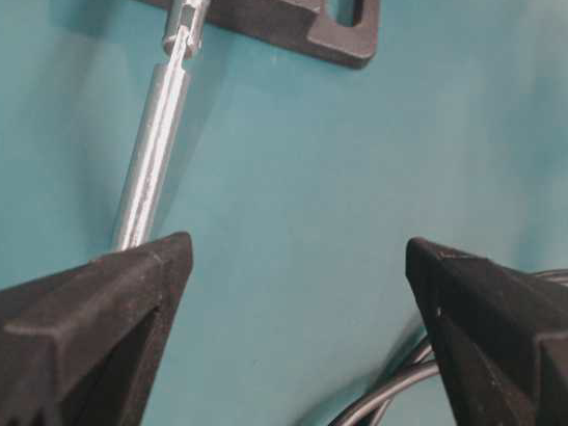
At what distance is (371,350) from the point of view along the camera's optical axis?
0.770 feet

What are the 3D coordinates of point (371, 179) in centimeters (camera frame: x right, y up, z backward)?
(3.4, 1.3, -26.0)

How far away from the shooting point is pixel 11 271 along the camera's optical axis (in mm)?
201

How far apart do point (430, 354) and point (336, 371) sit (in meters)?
0.04

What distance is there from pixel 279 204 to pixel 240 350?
2.18 inches

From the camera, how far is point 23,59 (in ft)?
0.74

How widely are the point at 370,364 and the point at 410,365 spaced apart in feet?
0.05

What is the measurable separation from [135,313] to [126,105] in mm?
125

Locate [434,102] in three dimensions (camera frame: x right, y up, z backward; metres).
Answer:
(0.065, 0.048, -0.286)

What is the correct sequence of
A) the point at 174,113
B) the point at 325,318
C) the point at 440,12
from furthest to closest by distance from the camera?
the point at 440,12
the point at 325,318
the point at 174,113

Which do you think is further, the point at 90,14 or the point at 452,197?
the point at 452,197

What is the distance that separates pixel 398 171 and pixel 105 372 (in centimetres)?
16.4

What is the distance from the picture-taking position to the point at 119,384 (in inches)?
5.09

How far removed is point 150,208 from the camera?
0.653ft

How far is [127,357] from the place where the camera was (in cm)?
13.4

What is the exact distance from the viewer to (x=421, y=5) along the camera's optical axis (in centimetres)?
30.3

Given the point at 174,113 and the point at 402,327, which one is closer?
the point at 174,113

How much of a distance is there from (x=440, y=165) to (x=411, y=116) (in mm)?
24

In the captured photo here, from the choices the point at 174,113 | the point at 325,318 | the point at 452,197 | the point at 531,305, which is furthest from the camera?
the point at 452,197

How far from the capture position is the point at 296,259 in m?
0.24

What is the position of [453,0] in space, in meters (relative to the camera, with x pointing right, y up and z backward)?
(0.080, 0.101, -0.312)

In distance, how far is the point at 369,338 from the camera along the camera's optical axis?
0.775ft

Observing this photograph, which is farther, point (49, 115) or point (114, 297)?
point (49, 115)
